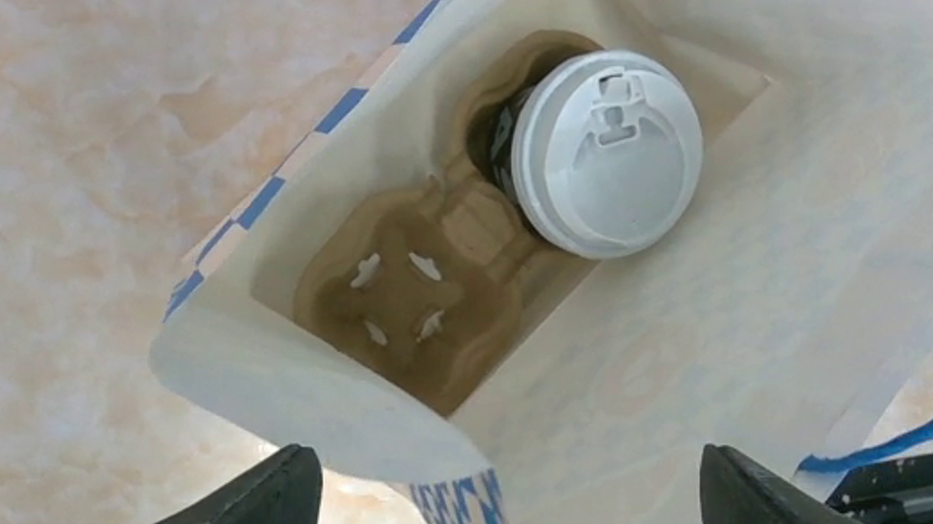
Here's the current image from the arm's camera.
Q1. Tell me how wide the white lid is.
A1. The span of the white lid from edge to edge is 0.086 m.

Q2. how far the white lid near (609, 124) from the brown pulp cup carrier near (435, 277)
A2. In the real scene, the white lid near (609, 124) and the brown pulp cup carrier near (435, 277) are separated by 0.125 m, point to point.

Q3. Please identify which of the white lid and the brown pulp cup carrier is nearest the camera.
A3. Of the brown pulp cup carrier and the white lid, the one nearer the lens is the white lid.

